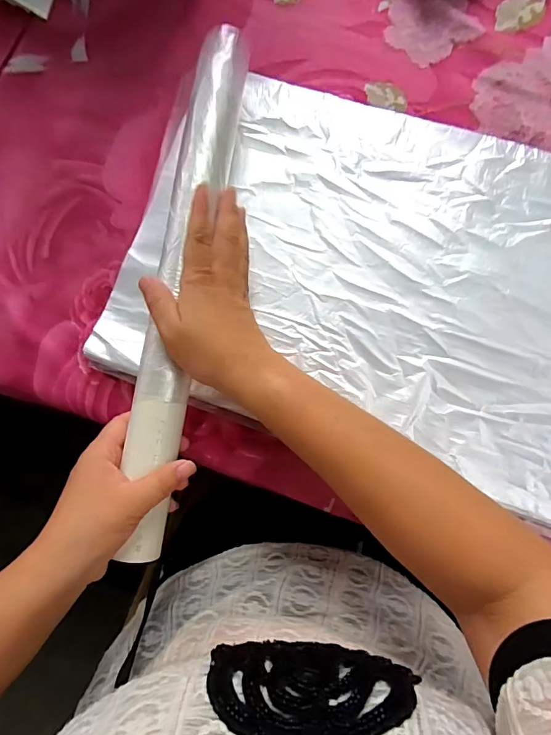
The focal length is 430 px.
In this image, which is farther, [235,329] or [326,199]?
[326,199]

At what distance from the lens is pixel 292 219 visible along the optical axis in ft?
1.237

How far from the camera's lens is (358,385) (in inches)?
13.93

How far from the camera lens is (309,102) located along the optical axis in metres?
0.391

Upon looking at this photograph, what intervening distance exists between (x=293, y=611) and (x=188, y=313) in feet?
0.787

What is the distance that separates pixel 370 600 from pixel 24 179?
478 millimetres

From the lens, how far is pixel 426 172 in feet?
1.220

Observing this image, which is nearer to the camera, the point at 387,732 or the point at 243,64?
the point at 387,732

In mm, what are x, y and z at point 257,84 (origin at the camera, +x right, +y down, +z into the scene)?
(-16, -256, 393)

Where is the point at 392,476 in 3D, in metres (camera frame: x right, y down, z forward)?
(0.069, 0.064, 0.257)

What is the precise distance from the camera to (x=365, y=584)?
0.365 m

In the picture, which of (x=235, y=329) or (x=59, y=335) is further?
(x=59, y=335)

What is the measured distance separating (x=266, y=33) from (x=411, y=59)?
136 millimetres

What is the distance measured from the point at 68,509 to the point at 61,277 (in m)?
0.215

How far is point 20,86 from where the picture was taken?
1.363 ft

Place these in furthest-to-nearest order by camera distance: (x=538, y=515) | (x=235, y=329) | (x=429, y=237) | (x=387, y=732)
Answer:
1. (x=429, y=237)
2. (x=538, y=515)
3. (x=235, y=329)
4. (x=387, y=732)

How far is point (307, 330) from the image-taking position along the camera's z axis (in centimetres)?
36.3

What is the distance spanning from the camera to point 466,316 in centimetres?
35.2

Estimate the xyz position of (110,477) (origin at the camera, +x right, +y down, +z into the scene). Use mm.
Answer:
(-110, 73, 290)

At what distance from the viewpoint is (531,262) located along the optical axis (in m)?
0.355

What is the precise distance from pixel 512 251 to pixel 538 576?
0.824 ft

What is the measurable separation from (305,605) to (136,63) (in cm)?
50.4

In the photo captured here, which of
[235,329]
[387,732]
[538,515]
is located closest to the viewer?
[387,732]
